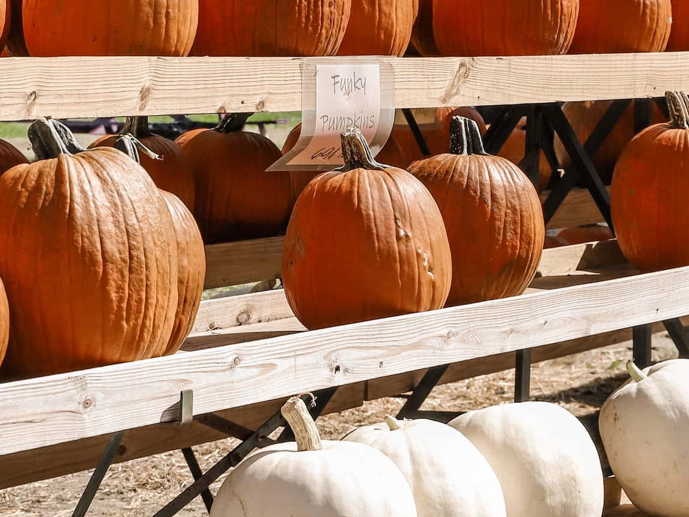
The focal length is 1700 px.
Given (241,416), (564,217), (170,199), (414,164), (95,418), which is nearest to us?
(95,418)

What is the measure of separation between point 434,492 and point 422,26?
1690 mm

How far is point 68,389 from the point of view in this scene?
271 centimetres

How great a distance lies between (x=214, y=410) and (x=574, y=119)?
10.8ft

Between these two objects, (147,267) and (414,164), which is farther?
(414,164)

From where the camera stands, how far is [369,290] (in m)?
3.42

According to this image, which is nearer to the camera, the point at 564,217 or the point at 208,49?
the point at 208,49

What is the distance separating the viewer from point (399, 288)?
3.43m

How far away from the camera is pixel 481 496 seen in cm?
318

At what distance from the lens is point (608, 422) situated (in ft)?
12.5

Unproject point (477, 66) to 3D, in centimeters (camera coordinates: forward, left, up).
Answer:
(368, -29, 42)

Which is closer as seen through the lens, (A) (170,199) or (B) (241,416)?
(A) (170,199)

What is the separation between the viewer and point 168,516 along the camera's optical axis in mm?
3577

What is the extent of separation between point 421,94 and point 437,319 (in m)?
0.52

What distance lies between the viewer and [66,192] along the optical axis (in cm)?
296

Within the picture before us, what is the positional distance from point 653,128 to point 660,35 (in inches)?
10.0

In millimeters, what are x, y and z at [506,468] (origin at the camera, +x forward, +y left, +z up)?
(3359, -322, -418)

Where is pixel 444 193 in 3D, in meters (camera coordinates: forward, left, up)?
(3.77, -0.22, 0.14)

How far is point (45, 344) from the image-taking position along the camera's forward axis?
2.98 metres

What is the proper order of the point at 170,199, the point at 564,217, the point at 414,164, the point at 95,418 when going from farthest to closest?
the point at 564,217, the point at 414,164, the point at 170,199, the point at 95,418

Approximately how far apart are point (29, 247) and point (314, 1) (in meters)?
0.92

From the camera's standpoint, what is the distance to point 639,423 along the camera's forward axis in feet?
12.2

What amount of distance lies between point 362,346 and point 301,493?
0.38m
